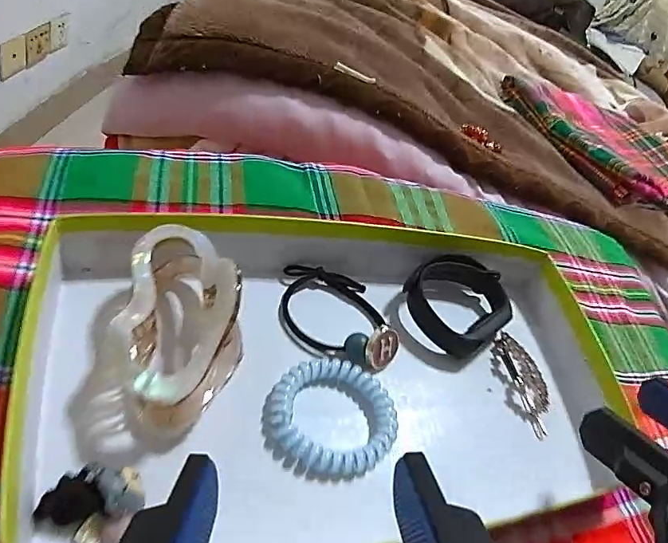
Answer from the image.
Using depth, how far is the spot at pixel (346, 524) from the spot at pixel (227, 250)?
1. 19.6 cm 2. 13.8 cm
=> 2.
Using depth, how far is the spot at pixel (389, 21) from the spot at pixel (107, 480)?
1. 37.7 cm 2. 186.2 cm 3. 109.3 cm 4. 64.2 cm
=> 4.
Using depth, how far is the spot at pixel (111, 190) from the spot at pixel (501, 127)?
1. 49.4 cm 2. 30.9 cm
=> 1.
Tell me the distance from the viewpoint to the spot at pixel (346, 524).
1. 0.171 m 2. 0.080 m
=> 1.
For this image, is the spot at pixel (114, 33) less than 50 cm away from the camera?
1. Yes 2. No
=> 2.
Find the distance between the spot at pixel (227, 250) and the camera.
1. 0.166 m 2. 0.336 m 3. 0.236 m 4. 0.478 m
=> 3.
